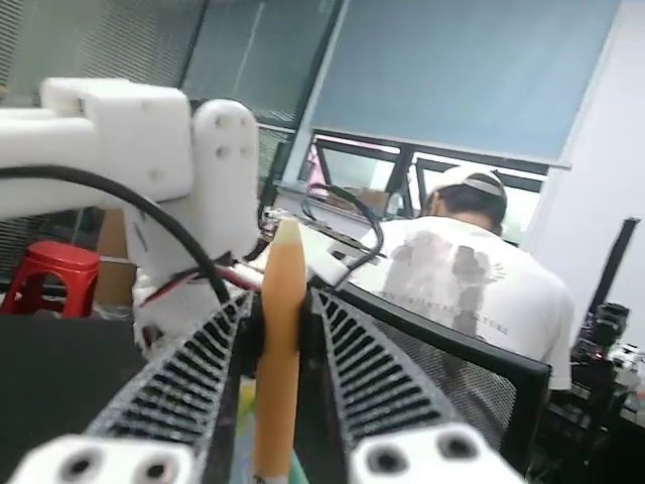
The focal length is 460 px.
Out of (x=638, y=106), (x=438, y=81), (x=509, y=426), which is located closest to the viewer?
(x=509, y=426)

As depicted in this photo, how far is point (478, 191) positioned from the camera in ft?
3.026

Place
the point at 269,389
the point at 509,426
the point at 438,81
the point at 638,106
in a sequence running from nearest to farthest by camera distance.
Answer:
the point at 269,389
the point at 509,426
the point at 638,106
the point at 438,81

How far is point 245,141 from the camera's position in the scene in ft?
0.533

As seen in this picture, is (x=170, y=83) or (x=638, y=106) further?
(x=170, y=83)

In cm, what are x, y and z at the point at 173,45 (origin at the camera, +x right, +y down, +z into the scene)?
(-67.8, -89.7, 218.2)

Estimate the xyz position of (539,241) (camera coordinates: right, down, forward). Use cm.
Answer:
(82.5, 2.4, 170.0)

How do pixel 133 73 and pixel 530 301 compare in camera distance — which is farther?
pixel 133 73

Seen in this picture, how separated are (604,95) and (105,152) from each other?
1921 millimetres

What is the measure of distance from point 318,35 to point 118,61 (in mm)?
1092

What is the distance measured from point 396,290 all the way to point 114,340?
452mm

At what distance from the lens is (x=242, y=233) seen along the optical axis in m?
0.181

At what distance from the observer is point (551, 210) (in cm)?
169.2

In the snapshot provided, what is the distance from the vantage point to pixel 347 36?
2450mm

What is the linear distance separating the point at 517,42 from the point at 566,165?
1.845 ft

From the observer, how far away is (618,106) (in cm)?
160.8

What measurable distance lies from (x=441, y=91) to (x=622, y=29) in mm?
678

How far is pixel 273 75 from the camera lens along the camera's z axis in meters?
2.494

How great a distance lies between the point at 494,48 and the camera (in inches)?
75.28

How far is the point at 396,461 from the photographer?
0.074 meters

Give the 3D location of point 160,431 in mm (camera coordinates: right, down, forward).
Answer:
(-27, 34, 80)

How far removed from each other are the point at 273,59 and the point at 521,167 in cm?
141.1

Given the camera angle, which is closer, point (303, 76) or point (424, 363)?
point (424, 363)
